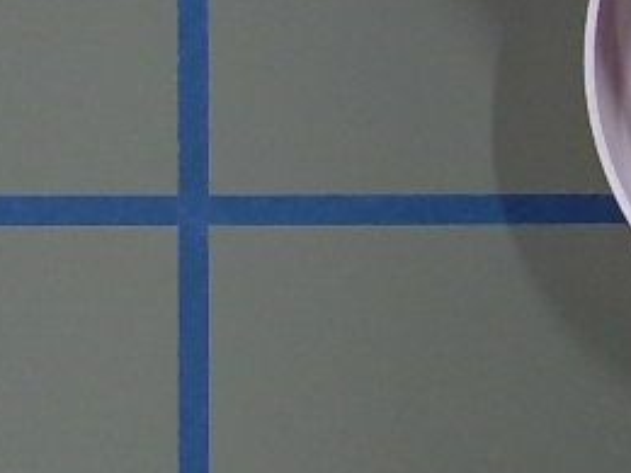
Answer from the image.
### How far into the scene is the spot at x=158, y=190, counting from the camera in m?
0.375 m

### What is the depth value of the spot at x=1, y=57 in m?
0.371 m

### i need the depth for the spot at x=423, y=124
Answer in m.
0.382 m

